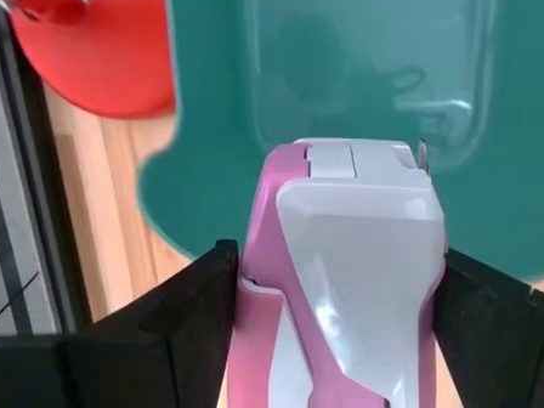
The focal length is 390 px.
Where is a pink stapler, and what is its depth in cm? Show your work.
Pixel: (344, 262)
Edge pixels: (239, 269), (438, 283)
Size in pixels = sqrt((438 - 239)^2 + (283 - 269)^2) = 199 px
Actual size ≈ 4.4 cm
Depth = focal length * actual size / size in pixels = 390 * 4.4 / 199 = 8.6 cm
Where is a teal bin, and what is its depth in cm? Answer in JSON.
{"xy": [514, 66], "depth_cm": 20.8}
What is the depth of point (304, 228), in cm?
8.1
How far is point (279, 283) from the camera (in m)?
0.086
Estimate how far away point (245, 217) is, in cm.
19.5
